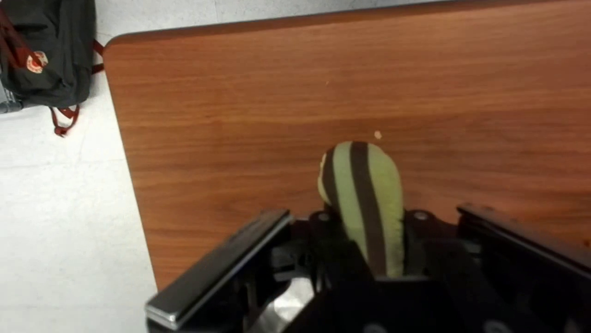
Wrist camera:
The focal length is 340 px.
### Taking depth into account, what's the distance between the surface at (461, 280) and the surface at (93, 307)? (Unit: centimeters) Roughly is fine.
158

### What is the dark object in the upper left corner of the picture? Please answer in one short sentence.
It appears to be a backpack.

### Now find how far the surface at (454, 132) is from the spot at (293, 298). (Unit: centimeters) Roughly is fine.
16

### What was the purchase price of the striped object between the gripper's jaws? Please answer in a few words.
Cannot be determined from the photo.

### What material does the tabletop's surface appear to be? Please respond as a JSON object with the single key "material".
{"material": "wood or wood-effect laminate"}

